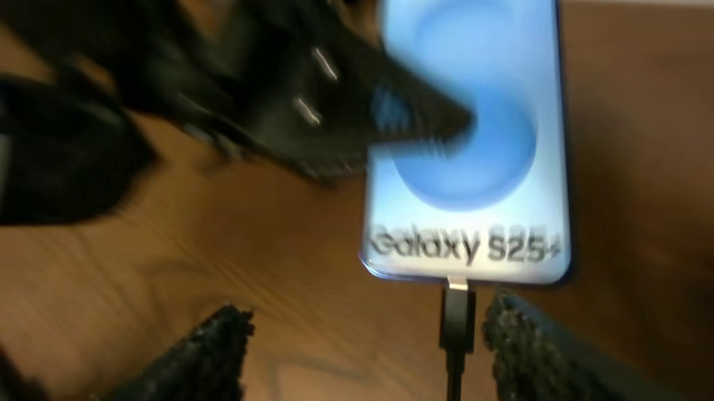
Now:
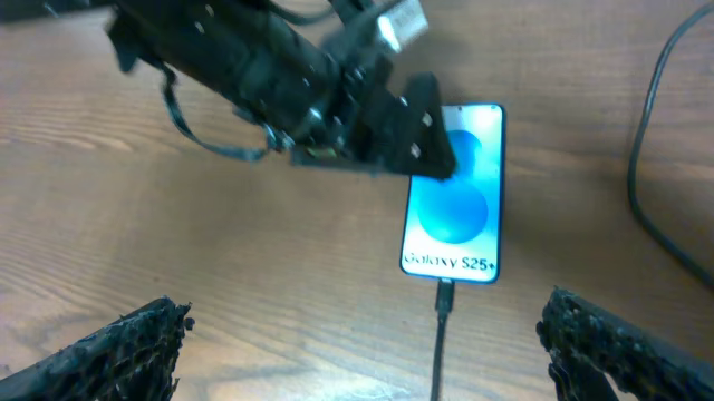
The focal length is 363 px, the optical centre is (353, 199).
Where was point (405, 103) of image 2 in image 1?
moved
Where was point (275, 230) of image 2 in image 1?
hidden
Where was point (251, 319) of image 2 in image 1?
[332, 317]
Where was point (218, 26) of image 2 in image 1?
moved
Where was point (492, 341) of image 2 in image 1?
out of view
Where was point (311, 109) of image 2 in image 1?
moved
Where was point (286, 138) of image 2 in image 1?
moved
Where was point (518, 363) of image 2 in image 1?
out of view
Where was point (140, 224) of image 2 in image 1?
[258, 201]
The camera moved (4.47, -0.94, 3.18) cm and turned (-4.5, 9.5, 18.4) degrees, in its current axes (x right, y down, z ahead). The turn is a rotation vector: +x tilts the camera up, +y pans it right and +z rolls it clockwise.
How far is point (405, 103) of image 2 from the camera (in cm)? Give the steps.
Match in image 1: it moved, so can't triangulate
Depth ≈ 20.6 cm
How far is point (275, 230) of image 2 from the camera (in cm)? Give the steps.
Match in image 1: hidden, so can't triangulate
Depth ≈ 33.6 cm
